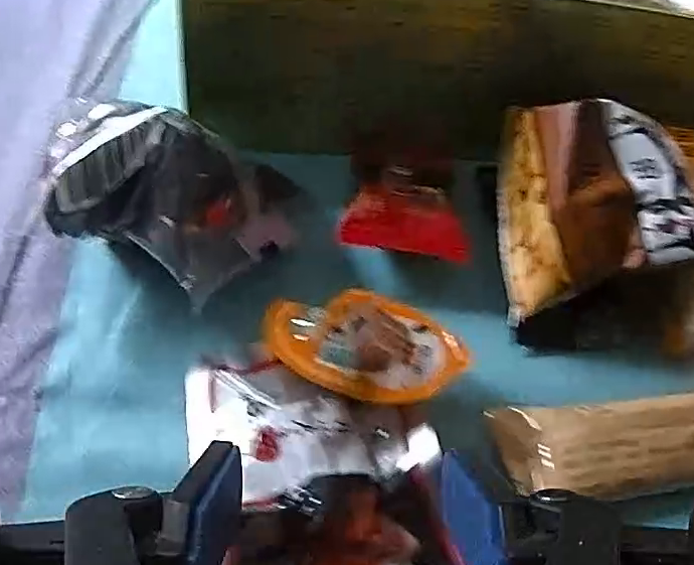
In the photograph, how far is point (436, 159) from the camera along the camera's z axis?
9.86 inches

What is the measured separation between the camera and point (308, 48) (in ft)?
0.72

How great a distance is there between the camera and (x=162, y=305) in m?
0.21

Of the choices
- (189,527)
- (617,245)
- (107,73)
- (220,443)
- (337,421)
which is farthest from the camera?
(107,73)

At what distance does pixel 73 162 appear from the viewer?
18.7 centimetres

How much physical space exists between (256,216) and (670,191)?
11.6cm

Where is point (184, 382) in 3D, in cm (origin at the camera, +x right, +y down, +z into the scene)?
(-4.3, 2.6, 19.5)

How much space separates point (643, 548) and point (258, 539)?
0.08 m

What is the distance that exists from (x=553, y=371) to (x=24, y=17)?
0.867ft

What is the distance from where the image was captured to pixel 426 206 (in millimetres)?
221

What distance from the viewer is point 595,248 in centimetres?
19.9

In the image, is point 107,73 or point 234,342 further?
point 107,73

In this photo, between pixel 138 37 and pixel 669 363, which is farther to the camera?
pixel 138 37

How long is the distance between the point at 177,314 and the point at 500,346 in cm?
9.2

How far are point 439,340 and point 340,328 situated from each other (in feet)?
0.08

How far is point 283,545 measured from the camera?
142 mm

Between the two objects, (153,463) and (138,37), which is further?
(138,37)

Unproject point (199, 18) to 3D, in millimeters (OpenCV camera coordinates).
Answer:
(-43, -78, 211)

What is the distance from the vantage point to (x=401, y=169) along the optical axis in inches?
9.37

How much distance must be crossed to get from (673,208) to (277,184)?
0.12 m

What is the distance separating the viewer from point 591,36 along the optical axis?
0.22 m

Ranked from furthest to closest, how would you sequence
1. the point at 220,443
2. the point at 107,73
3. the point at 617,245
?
the point at 107,73 → the point at 617,245 → the point at 220,443

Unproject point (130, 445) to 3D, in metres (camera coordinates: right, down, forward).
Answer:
(-0.055, 0.041, 0.182)
